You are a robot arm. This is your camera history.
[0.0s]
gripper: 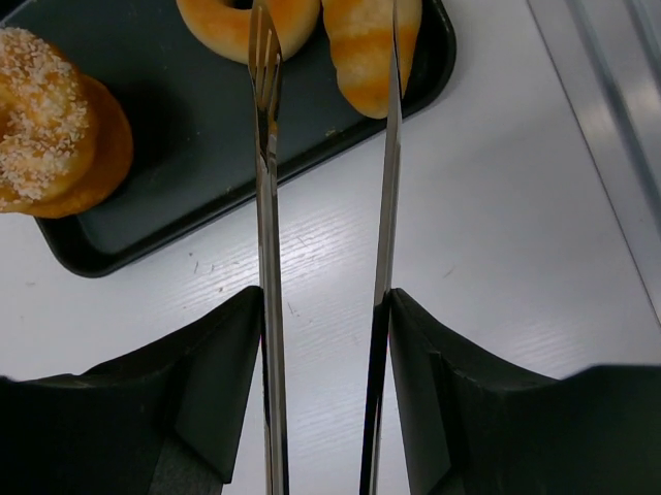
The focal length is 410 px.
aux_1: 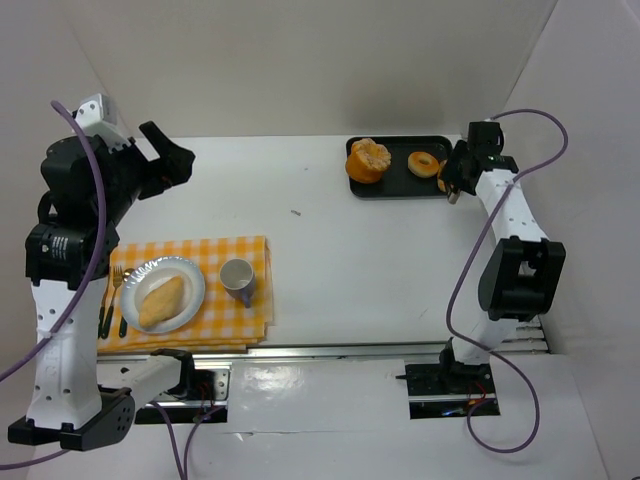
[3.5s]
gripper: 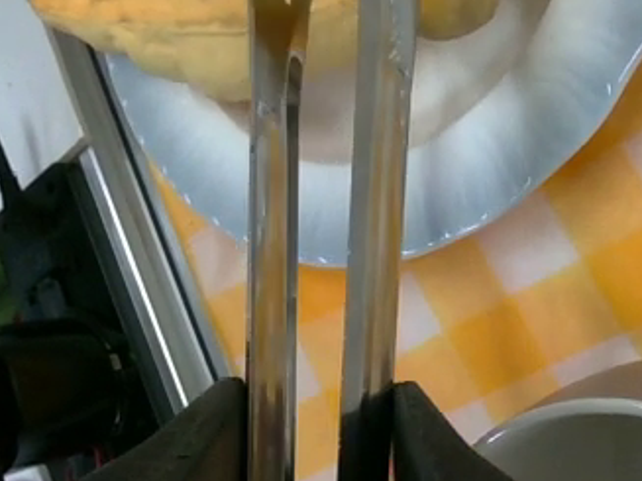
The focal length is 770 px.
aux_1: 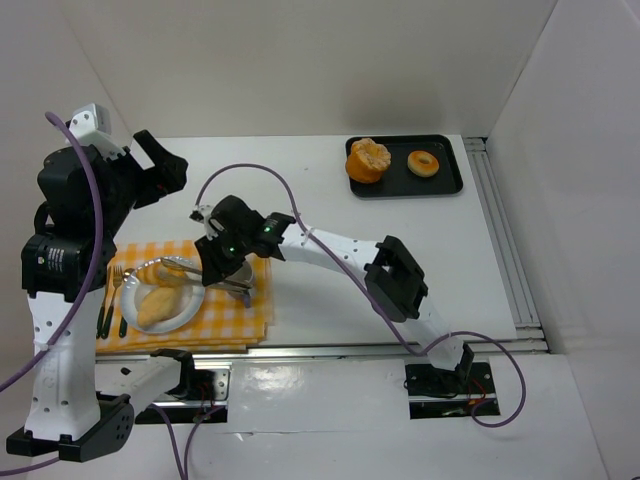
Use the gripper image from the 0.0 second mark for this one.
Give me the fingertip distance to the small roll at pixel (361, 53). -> 15.7 cm.
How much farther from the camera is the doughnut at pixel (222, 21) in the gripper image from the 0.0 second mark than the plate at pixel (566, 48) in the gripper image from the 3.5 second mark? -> 5.3 cm.
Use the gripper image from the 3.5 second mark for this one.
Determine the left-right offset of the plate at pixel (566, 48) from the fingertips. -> 6.3 cm right.
